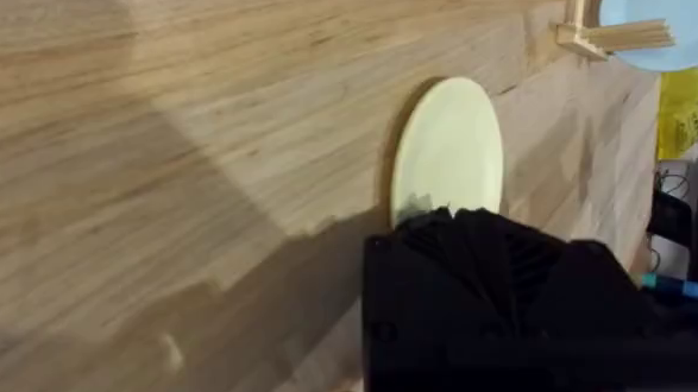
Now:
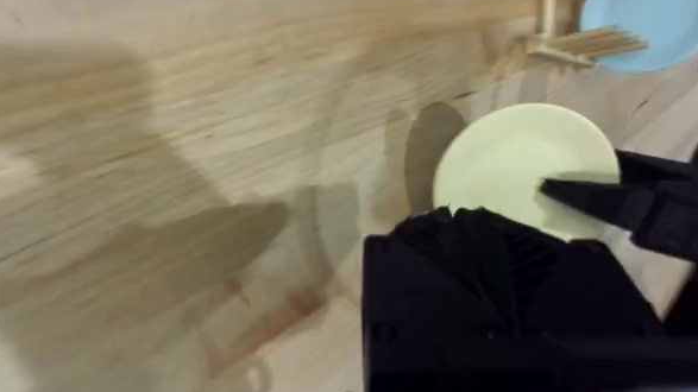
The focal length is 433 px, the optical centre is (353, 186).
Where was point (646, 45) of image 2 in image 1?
[674, 43]
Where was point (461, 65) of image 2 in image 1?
[507, 55]
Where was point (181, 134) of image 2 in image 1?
[220, 152]
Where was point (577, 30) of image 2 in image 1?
[597, 19]
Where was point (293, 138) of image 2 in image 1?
[350, 149]
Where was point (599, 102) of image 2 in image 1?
[600, 98]
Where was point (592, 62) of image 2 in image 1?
[607, 55]
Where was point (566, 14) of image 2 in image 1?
[588, 2]
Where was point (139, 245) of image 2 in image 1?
[156, 326]
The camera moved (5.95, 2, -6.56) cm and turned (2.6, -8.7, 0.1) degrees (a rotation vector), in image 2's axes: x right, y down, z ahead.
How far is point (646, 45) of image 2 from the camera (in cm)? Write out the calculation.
In image 1: (674, 43)
Lens distortion: small
With the camera's turn undone = (674, 43) rotated by (-2.6, 8.7, -0.1) degrees = (783, 46)
Parallax in x = 783 - 646 = 137 px
Pixels from centre = 783 - 353 = 430 px
Depth = (focal length × move right - pixels from centre × move ahead) / parallax = (433 × 5.95 - 430 × (-6.56)) / 137 = (2576.35 - (-2820.8)) / 137 = 5397.15 / 137 = 39.4 cm
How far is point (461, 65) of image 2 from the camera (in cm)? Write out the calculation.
In image 1: (507, 55)
Lens distortion: small
With the camera's turn undone = (507, 55) rotated by (-2.6, 8.7, -0.1) degrees = (583, 68)
Parallax in x = 583 - 461 = 122 px
Pixels from centre = 583 - 353 = 230 px
Depth = (focal length × move right - pixels from centre × move ahead) / parallax = (433 × 5.95 - 230 × (-6.56)) / 122 = (2576.35 - (-1508.8)) / 122 = 4085.15 / 122 = 33.5 cm
